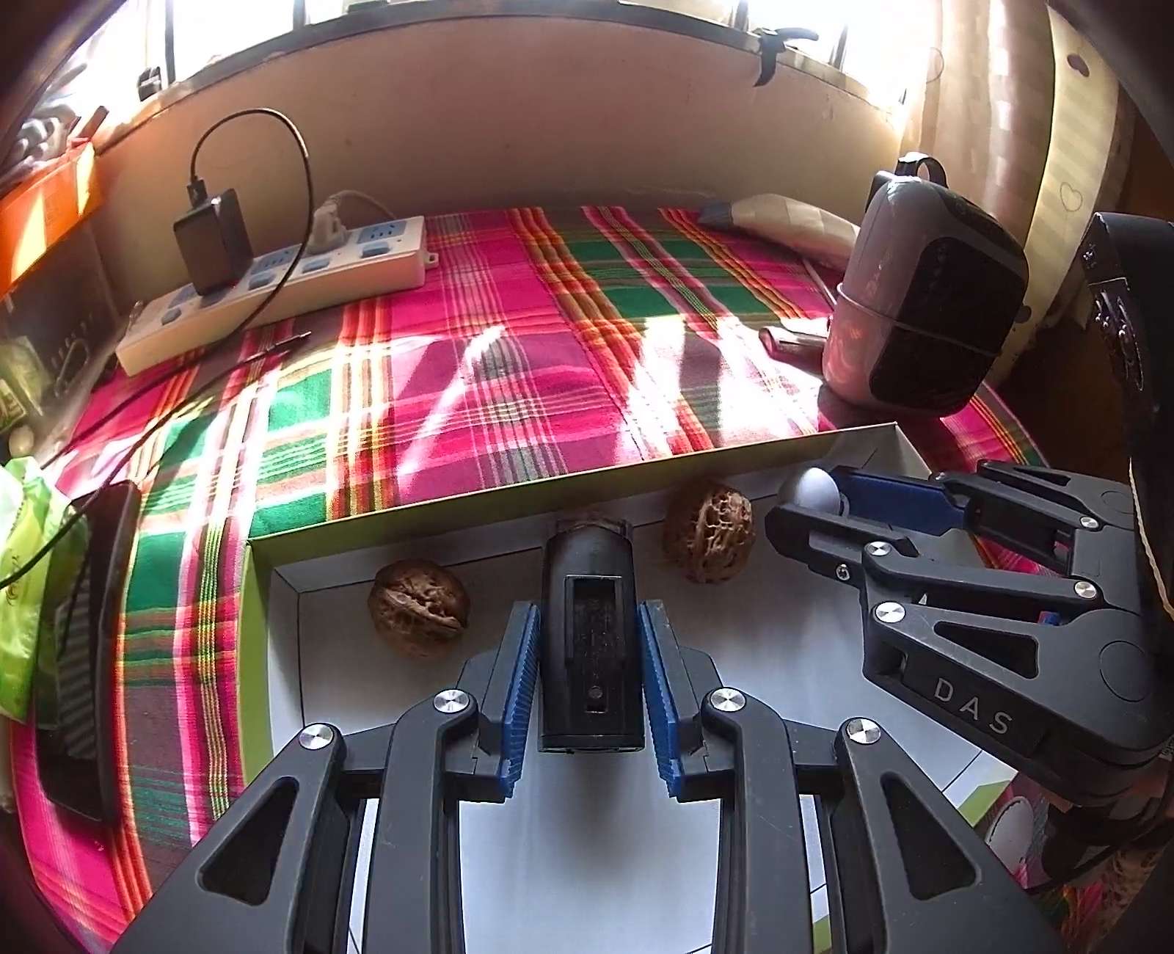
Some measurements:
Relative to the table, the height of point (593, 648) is 1.0 inches.
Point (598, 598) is 1.0 inches above the table.
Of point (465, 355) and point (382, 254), point (465, 355) is lower.
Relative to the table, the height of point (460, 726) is 2.0 inches.
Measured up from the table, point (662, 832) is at 0.0 inches.
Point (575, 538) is 1.0 inches above the table.
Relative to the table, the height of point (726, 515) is 1.1 inches.
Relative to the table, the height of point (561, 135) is 2.6 inches.
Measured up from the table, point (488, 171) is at 1.2 inches.
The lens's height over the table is 5.3 inches.
